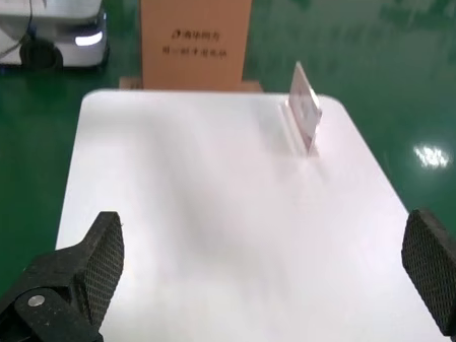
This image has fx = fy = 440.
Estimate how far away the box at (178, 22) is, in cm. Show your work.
True span ~ 38.5 cm
Edges: (140, 22), (248, 22)
Apparent span = 248 - 140 = 108 px
Depth = focal length * true span / apparent span = 440 * 38.5 / 108 = 156.9 cm
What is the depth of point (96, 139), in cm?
83.5
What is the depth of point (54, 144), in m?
2.030
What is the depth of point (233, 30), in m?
1.631
